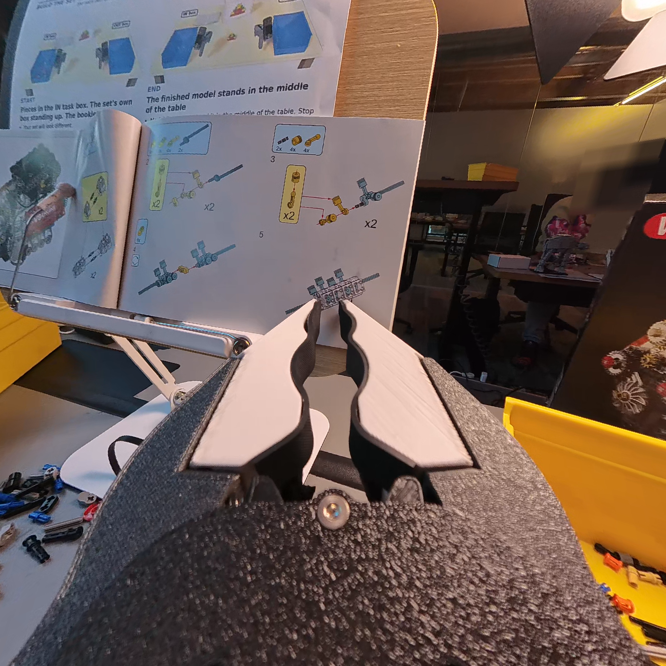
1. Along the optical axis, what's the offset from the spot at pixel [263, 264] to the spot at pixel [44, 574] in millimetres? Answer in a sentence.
Measured from the camera, the spot at pixel [44, 574] sits behind the spot at pixel [263, 264] by 27 mm.
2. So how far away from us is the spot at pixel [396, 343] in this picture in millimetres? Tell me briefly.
The depth of the spot at pixel [396, 343] is 104 mm.
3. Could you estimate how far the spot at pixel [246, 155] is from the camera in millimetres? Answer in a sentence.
The spot at pixel [246, 155] is at a depth of 166 mm.
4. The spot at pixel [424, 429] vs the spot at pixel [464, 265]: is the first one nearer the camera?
yes
